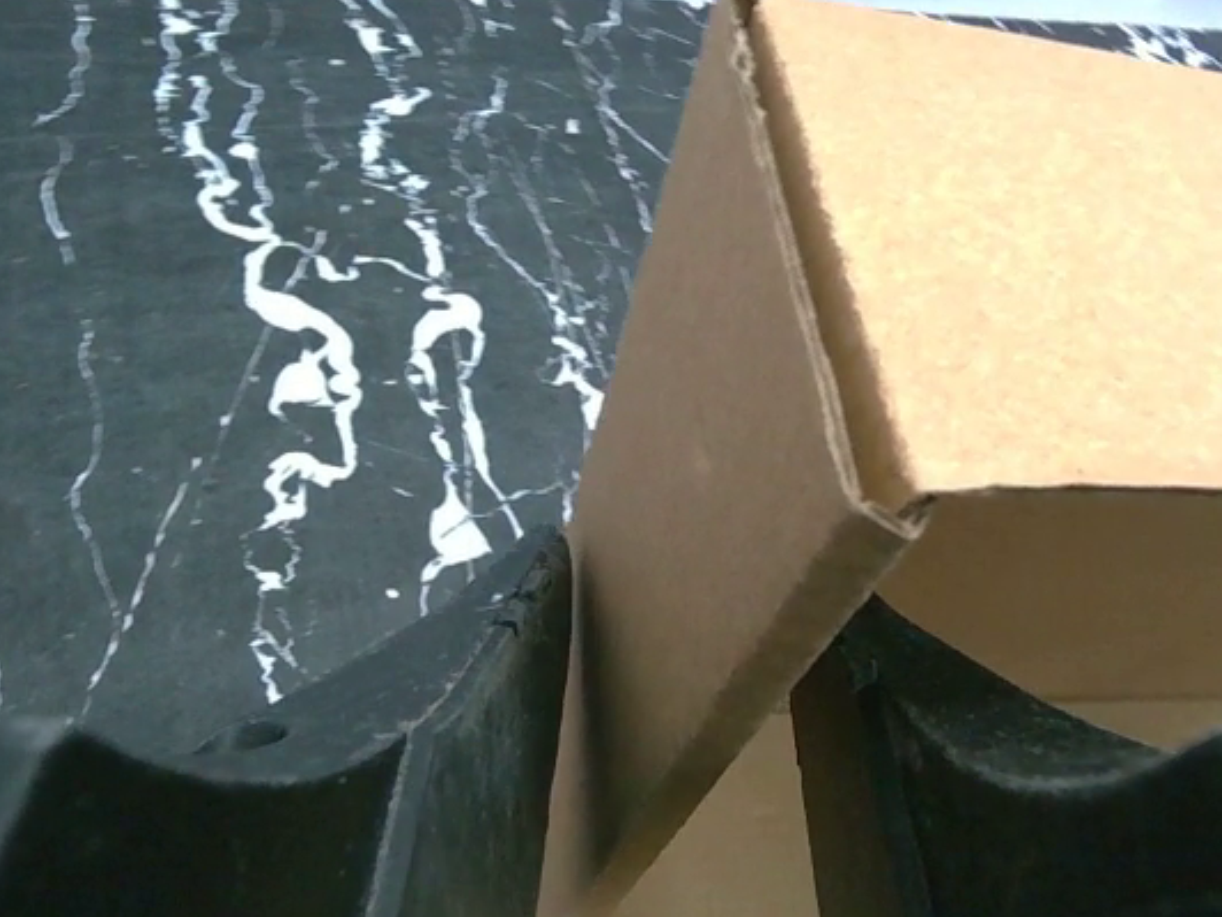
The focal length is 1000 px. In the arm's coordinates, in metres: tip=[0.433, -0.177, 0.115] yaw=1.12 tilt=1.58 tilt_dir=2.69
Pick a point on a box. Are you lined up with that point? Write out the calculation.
Box: pixel (1156, 361)
Spot straight below the gripper: (673, 557)
Gap right in the picture ≈ 0.019 m
Gap up in the picture ≈ -0.028 m (as if seen from straight overhead; perspective puts the point's pixel above the landing spot)
Picture right, in the arm's axes = (cos(yaw), sin(yaw)) = (cos(1.12), sin(1.12)) = (0.436, 0.900)
Picture up, in the arm's axes = (-sin(yaw), cos(yaw)) = (-0.900, 0.436)
Move = gap right × picture right + gap up × picture up = 0.019 × (0.436, 0.900) + (-0.028) × (-0.900, 0.436) = (0.033, 0.005) m
Goal = tip + move = (0.433, -0.177) + (0.033, 0.005) = (0.466, -0.172) m
Distance to move = √(0.033² + 0.005²) = 0.033 m
Lined up (within 0.02 m)? 0.033 ≥ 0.02, so no
